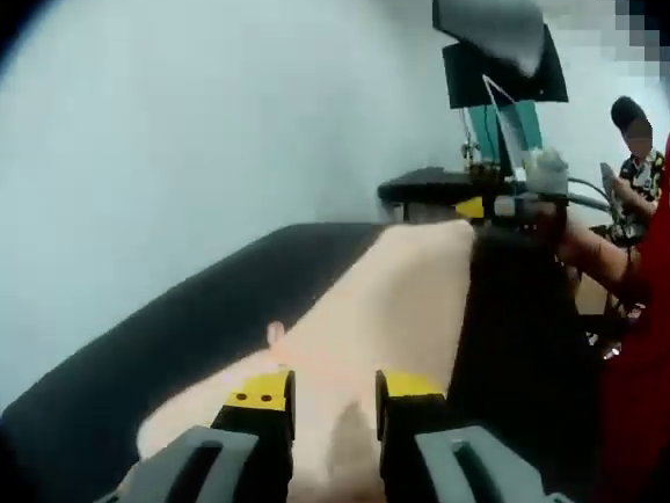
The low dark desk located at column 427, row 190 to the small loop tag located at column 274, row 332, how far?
roughly 1067 mm
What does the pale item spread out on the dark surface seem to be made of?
It seems to be made of soft fabric.
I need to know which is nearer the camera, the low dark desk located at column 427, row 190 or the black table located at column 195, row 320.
Looks like the black table.
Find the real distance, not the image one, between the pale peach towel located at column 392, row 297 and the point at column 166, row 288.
It comes to 463 mm.
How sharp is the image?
Blurry and low resolution
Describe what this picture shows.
A gripper with yellow-marked jaws is held over a pale peach cloth on a dark surface, with a pale wall behind it, a person in red at the right edge and another person in a patterned shirt in the background.
